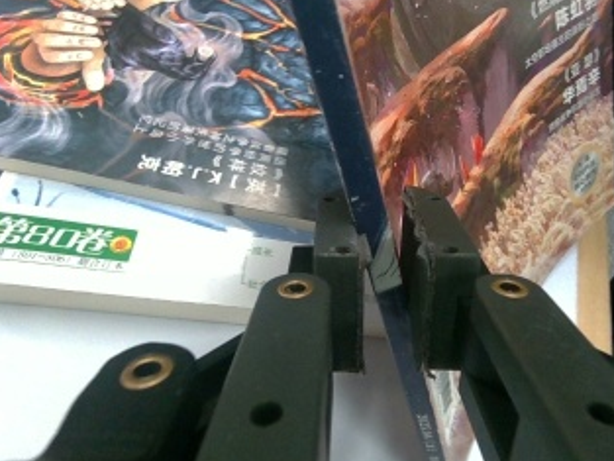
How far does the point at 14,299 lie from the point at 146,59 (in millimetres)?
118

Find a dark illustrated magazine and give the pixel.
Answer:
(130, 85)

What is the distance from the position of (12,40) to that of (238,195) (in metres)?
0.122

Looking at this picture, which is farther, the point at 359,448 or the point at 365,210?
the point at 359,448

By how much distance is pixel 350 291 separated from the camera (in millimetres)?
83

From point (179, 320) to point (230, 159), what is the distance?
6.9 cm

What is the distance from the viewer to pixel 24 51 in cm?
19.5

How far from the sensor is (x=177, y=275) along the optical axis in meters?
0.161

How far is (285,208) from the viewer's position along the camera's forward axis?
177 millimetres

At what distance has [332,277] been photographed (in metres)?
0.083

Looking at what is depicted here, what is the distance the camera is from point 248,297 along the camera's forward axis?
6.37 inches

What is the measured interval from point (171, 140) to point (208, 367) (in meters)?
0.139

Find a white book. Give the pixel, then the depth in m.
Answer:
(101,257), 0.160 m

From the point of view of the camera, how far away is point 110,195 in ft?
0.572

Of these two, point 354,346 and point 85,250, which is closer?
point 354,346

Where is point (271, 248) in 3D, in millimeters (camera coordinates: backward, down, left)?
(-175, 7, 14)

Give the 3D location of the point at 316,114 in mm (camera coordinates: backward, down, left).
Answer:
(-212, -57, -5)

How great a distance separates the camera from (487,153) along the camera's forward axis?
147 millimetres

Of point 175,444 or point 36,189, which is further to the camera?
point 36,189
